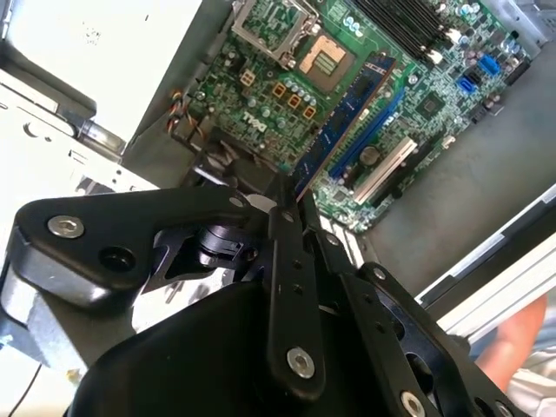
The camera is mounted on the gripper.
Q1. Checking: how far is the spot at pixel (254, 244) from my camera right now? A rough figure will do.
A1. Roughly 11 centimeters from the viewpoint.

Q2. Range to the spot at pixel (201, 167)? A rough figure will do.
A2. 22 centimeters from the camera.

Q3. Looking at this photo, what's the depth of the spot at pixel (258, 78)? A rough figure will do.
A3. Roughly 32 centimeters.

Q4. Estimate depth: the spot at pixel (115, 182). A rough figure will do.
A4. Maybe 21 centimeters.

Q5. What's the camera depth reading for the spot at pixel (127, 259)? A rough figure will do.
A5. 7 centimeters from the camera.

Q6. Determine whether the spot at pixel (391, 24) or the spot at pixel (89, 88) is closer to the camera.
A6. The spot at pixel (89, 88) is in front.

